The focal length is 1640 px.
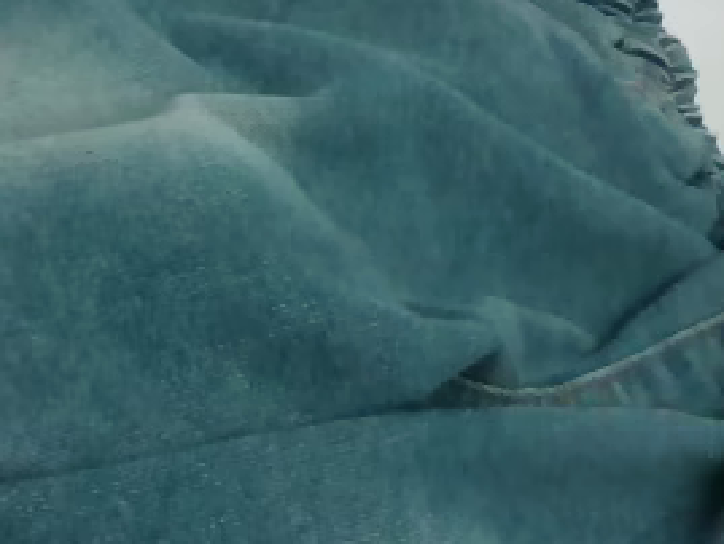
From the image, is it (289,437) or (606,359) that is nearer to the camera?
(289,437)

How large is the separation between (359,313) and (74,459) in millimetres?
84

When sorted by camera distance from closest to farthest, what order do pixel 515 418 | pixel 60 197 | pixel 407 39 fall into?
pixel 60 197 < pixel 515 418 < pixel 407 39

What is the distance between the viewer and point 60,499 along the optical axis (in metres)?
0.265

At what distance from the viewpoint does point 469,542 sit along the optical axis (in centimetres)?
33.4

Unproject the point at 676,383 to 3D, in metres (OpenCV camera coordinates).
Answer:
(0.085, 0.031, 0.461)

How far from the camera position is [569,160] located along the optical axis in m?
0.489

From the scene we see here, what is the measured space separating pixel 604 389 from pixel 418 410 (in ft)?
0.341

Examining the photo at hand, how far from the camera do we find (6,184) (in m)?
0.296

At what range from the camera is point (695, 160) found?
21.59 inches

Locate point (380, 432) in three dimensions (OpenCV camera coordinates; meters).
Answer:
(0.004, 0.032, 0.327)

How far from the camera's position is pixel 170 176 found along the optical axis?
329mm

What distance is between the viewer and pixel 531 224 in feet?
1.477

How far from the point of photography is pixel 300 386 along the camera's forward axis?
326 mm

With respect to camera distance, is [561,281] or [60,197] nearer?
[60,197]

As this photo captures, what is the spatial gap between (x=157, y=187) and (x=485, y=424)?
0.087m

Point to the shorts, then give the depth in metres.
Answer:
(154,327), 0.310 metres

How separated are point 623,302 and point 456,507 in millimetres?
155
